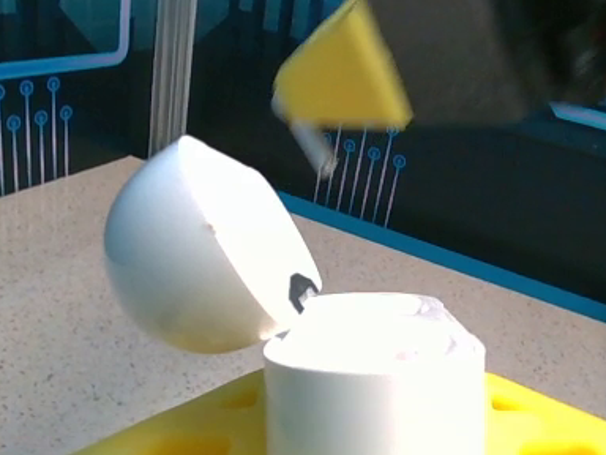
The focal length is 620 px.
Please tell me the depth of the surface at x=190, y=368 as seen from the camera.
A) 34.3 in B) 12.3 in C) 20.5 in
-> C
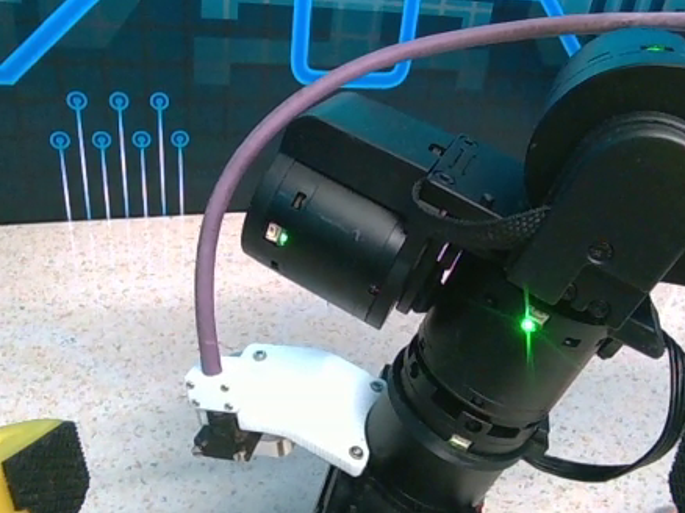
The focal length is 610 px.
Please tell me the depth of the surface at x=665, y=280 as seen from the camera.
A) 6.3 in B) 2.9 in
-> A
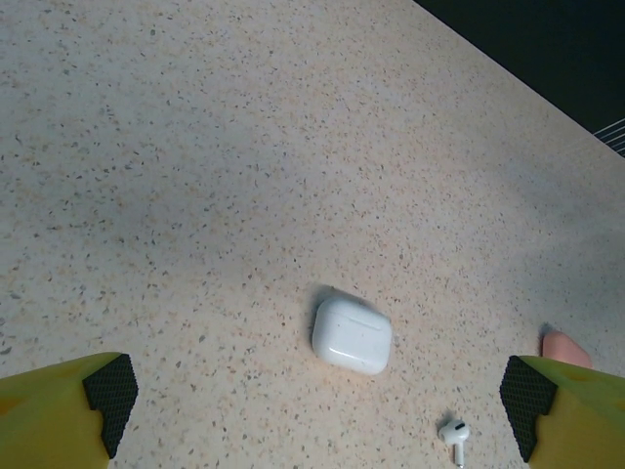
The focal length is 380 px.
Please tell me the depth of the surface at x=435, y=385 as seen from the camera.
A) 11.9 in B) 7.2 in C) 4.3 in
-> A
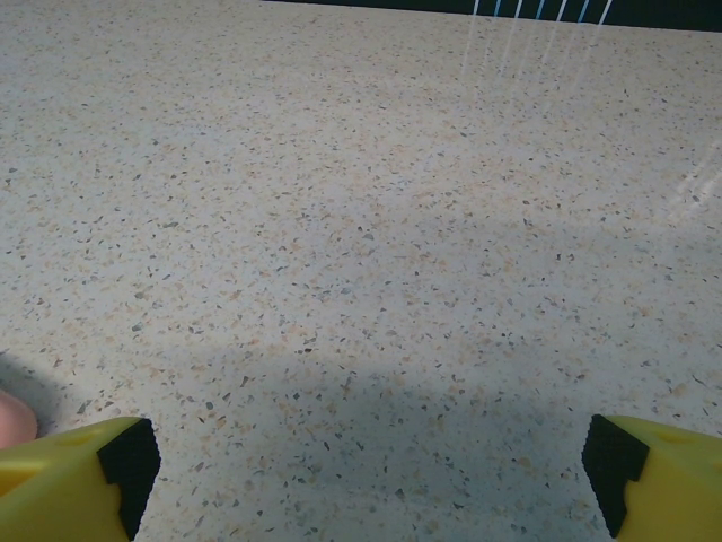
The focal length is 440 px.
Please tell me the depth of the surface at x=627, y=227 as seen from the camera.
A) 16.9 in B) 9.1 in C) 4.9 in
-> B
